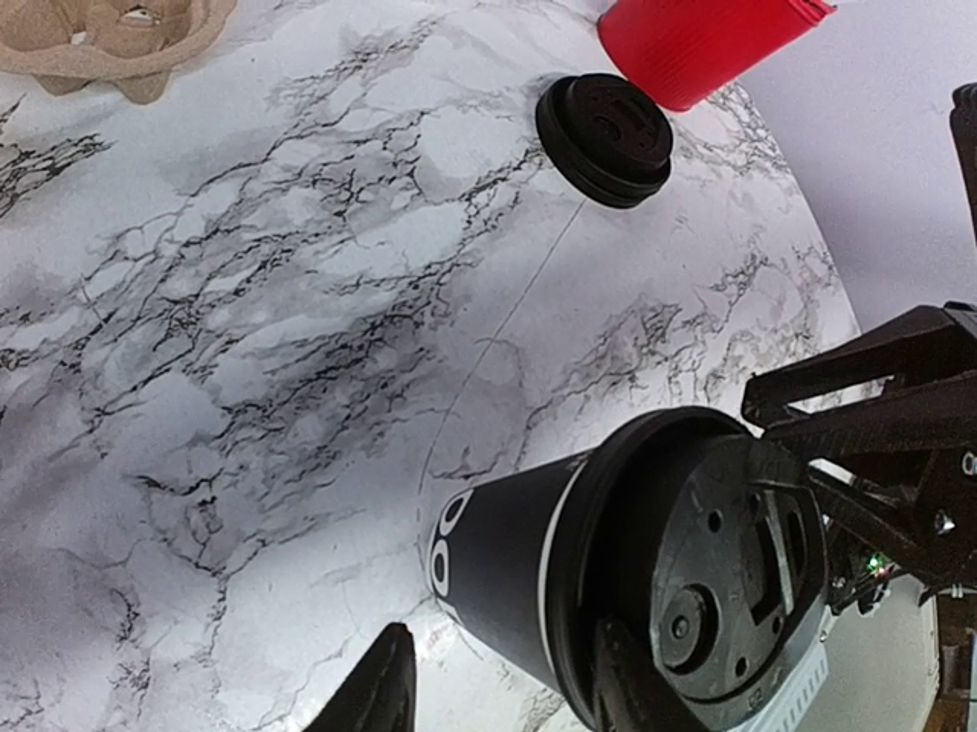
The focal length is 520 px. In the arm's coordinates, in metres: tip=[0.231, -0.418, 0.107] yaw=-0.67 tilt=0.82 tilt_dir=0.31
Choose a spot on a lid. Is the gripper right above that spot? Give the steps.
Lid: at (605, 136)
Spot straight below the gripper: (365, 573)
Offset right in the image ≈ 0.113 m
Offset up in the image ≈ 0.213 m
Image right, in the arm's axes = (cos(yaw), sin(yaw)) = (cos(-0.67), sin(-0.67)) = (0.784, -0.621)
Image up, in the arm's axes = (-sin(yaw), cos(yaw)) = (0.621, 0.784)
Move = offset right * image right + offset up * image up = 0.113 * (0.784, -0.621) + 0.213 * (0.621, 0.784) = (0.221, 0.097) m
Target = tip + move = (0.231, -0.418) + (0.221, 0.097) = (0.452, -0.321) m
Length of the move = sqrt(0.221^2 + 0.097^2) = 0.241 m
Lined up (within 0.02 m)? 0.241 >= 0.02, so no
